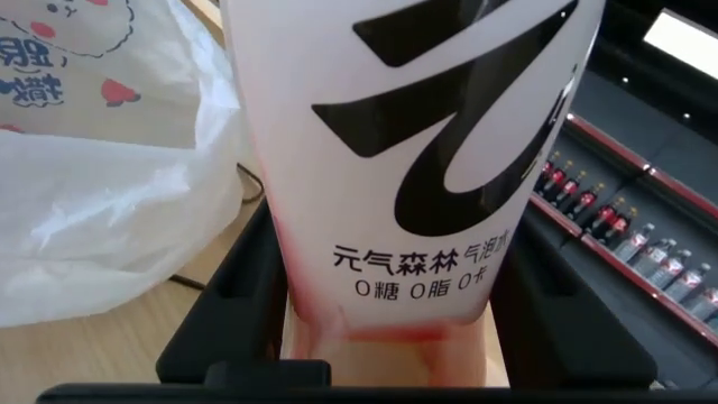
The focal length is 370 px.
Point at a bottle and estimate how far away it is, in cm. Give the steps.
Pixel: (632, 245)
Edges: (618, 258), (651, 225)
Span in the image = √((651 − 618)² + (258 − 225)²) = 47 px
Physical span ≈ 18.9 cm
Distance from the camera = focal length × physical span / span in the image = 370 × 18.9 / 47 = 148.8 cm
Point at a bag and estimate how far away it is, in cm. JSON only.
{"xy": [123, 129], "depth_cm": 36.4}
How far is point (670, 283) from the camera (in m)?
1.434
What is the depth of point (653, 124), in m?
1.623
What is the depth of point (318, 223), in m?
0.067
